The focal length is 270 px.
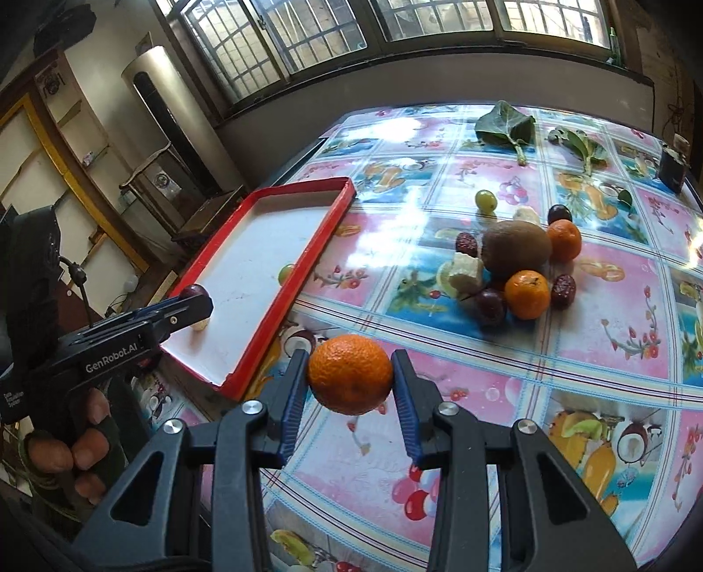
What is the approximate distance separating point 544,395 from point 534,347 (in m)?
0.04

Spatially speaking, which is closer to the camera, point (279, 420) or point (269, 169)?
point (279, 420)

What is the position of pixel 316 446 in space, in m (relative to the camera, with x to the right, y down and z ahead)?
(-0.023, 0.112, 0.171)

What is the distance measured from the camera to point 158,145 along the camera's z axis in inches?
53.59

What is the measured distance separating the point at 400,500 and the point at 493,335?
13.2 cm

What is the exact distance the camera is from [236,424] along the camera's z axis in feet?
0.22

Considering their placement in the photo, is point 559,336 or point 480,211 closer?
point 559,336

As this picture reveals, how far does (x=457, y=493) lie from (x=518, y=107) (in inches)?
23.11

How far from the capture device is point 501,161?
29.9 centimetres

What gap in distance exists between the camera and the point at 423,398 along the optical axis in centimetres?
8.4

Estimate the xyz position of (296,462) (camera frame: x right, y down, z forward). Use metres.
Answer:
(-0.038, 0.125, 0.165)

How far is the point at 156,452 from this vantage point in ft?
0.17

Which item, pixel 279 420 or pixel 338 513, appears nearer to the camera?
pixel 279 420

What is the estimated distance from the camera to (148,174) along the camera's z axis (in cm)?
119.1

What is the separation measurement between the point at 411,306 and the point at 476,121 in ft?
1.31

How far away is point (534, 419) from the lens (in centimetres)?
12.9

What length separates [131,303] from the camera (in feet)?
4.73

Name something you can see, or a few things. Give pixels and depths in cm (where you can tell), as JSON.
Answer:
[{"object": "orange", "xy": [350, 374], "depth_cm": 10.0}, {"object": "tablecloth", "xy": [593, 352]}, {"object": "kiwi", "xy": [516, 249], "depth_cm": 17.2}]
